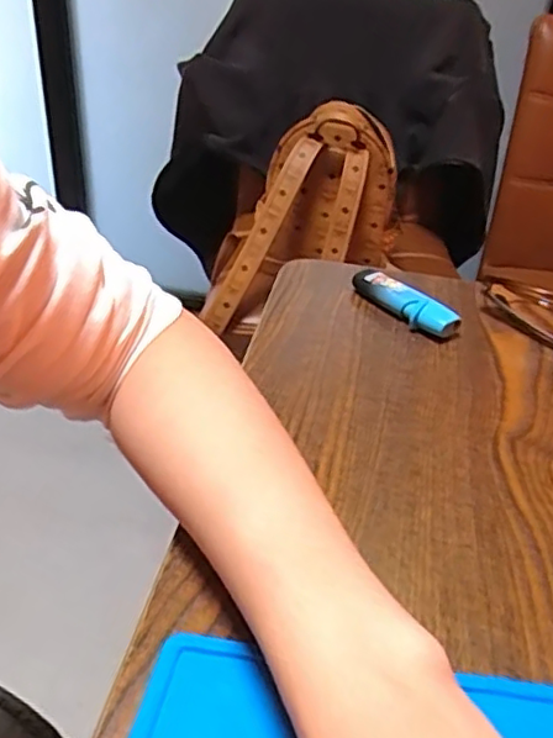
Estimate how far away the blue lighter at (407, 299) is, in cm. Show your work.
Opposite edges: (354, 275), (457, 332)
Real size ~ 7.7 cm
Size in the image = sqrt((457 - 354)**2 + (332 - 275)**2) = 118 px
Focal length ~ 720 px
Depth = focal length * real size / size in the image = 720 * 7.7 / 118 = 47.0 cm
